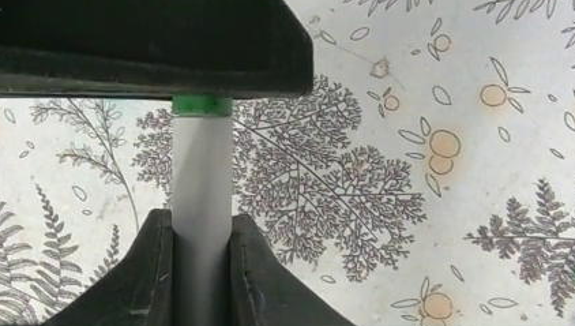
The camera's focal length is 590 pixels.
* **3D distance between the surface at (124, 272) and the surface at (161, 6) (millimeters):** 48
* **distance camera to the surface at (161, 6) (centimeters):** 10.4
